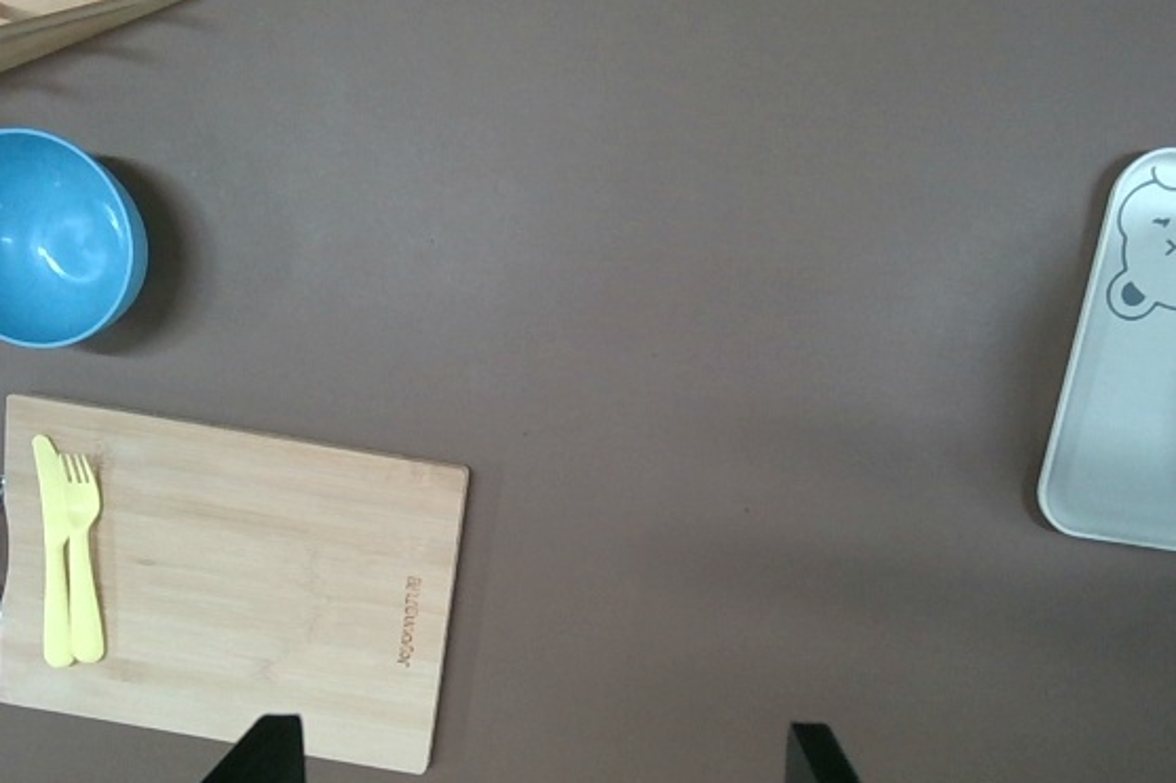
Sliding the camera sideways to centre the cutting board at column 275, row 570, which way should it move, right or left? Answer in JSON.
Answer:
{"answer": "left"}
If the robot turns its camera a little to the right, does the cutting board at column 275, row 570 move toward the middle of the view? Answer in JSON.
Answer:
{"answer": "no"}
